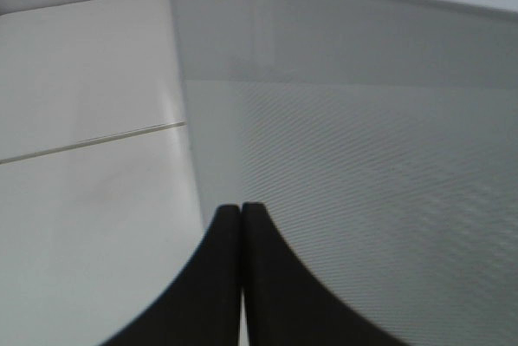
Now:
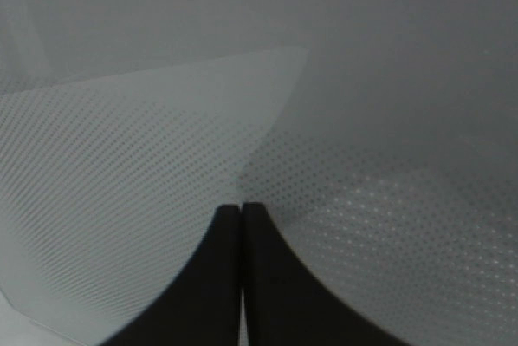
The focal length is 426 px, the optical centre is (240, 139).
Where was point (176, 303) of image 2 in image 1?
on the gripper
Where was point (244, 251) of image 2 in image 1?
on the gripper
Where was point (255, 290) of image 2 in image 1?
on the gripper
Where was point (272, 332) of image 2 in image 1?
on the gripper
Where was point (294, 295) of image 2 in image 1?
on the gripper
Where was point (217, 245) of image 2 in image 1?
on the gripper
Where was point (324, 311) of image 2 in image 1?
on the gripper
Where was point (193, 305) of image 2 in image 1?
on the gripper
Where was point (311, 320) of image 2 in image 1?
on the gripper
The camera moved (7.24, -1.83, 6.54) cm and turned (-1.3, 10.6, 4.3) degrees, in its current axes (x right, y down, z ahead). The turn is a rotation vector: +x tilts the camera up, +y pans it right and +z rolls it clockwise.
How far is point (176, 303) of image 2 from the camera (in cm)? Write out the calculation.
In image 1: it moves with the camera, so can't triangulate
Depth by eye ≈ 7.5 cm
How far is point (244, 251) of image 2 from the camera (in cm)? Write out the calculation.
In image 1: it moves with the camera, so can't triangulate
Depth by eye ≈ 9.8 cm
